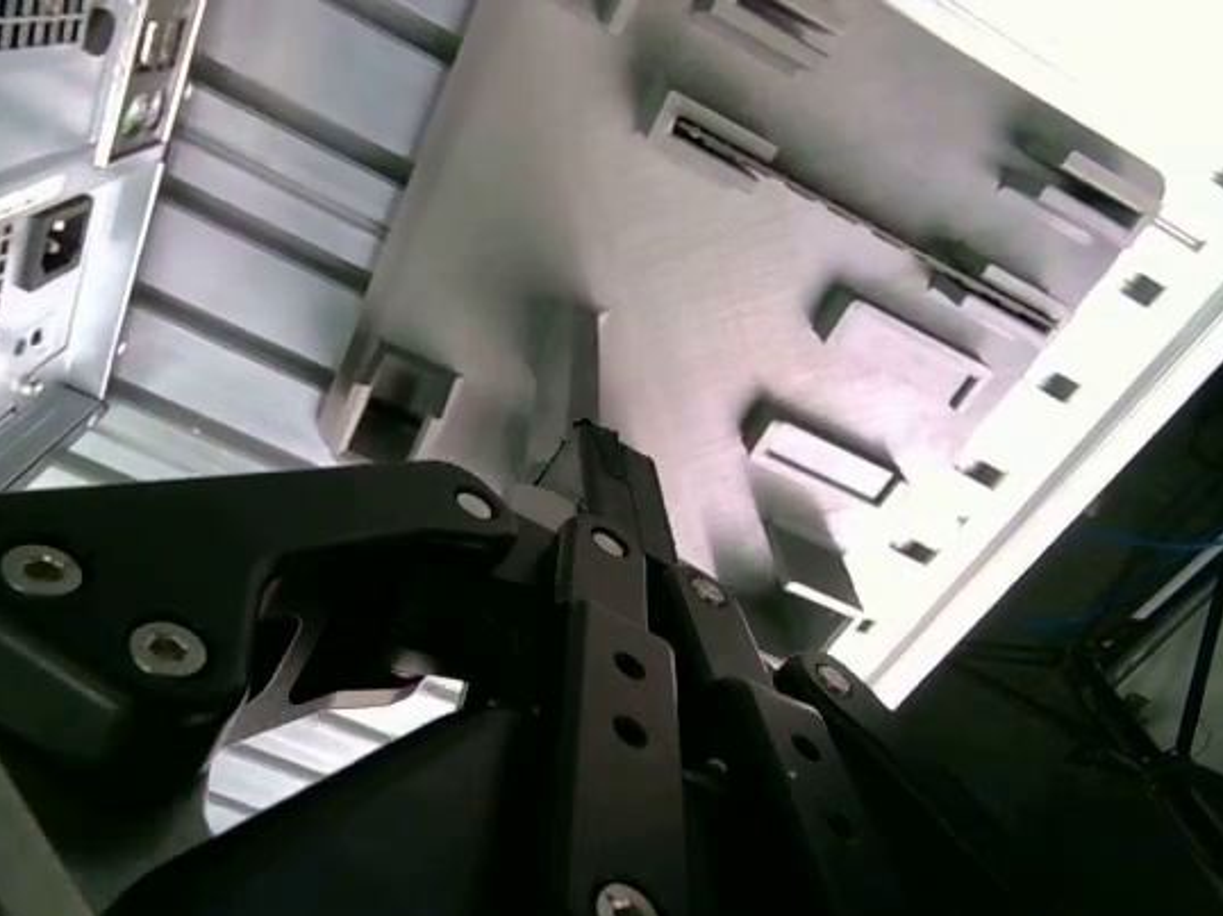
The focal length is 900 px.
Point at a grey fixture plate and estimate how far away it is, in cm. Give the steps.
Position in the image: (544, 198)
Endpoints: (428, 139), (1018, 379)
Apparent size = sqrt((1018 - 428)**2 + (379 - 139)**2) = 637 px
Real size ~ 21.5 cm
Depth = focal length * real size / apparent size = 900 * 21.5 / 637 = 30.4 cm
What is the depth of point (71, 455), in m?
0.35
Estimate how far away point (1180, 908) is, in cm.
162.8
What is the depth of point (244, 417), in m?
0.34
